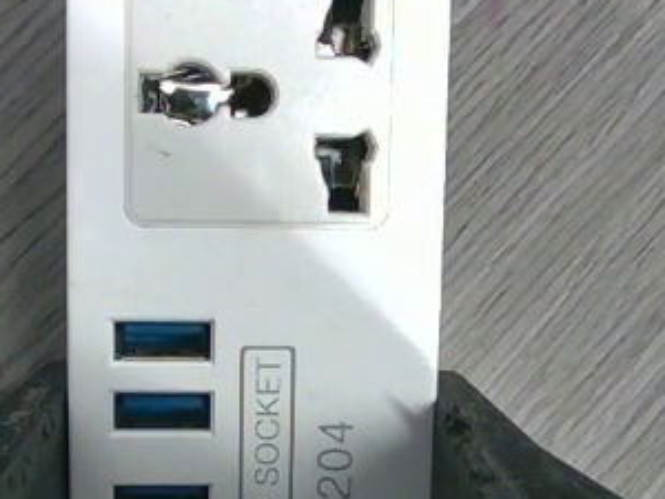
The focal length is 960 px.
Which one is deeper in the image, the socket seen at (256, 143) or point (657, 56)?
point (657, 56)

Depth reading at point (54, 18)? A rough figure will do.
15 cm

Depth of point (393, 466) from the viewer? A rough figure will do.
13 cm

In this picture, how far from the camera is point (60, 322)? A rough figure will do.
15 cm

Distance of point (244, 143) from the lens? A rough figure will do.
12 cm

